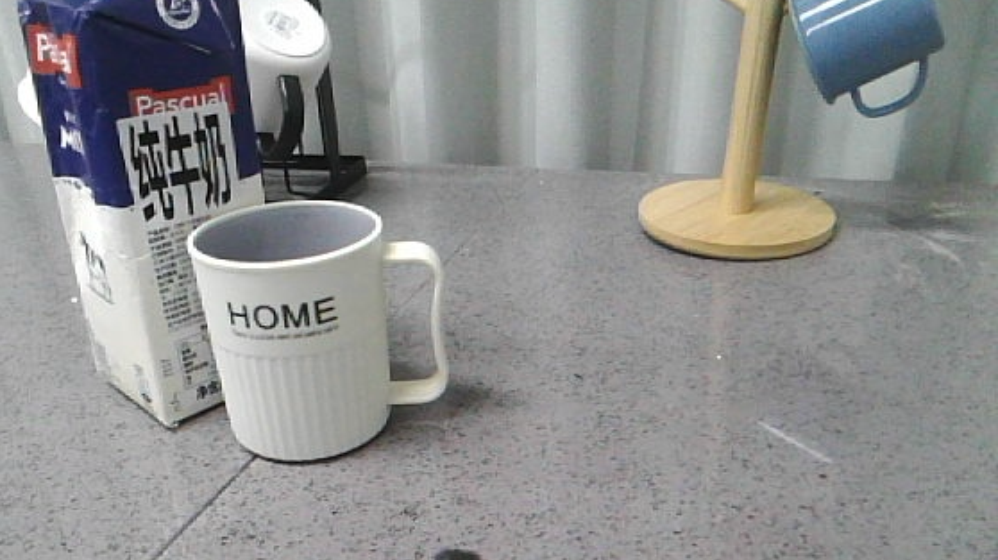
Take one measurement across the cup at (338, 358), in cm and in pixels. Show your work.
Physical span ≈ 11.4 cm
Edge pixels: (301, 201), (359, 444)
Span in pixels = √((359 − 301)² + (444 − 201)²) = 250 px
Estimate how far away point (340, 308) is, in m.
0.361
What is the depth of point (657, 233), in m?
0.592
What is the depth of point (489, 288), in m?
0.552
